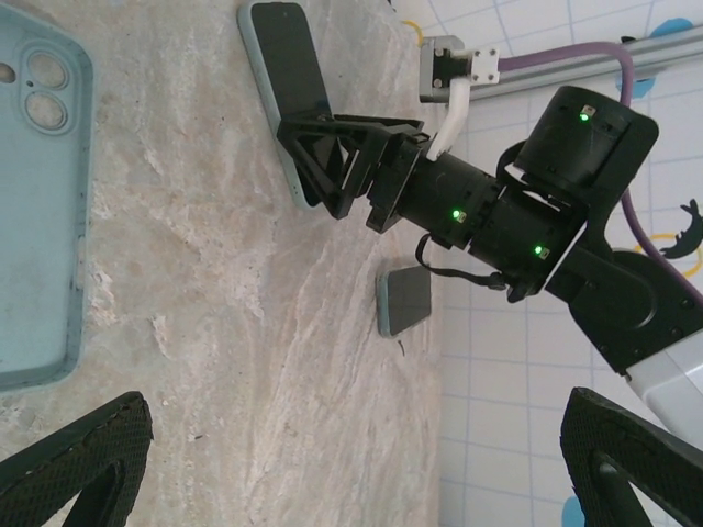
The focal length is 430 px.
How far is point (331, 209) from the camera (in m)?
0.292
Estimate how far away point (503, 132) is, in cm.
70.6
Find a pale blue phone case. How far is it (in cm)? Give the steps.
Location: (38, 210)
Opposite edges: (46, 23), (46, 383)
Size in pixels = 383 - 23 = 360 px
True size: about 15.3 cm
Depth = focal length * true size / size in pixels = 430 * 15.3 / 360 = 18.3 cm
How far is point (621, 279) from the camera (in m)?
0.250
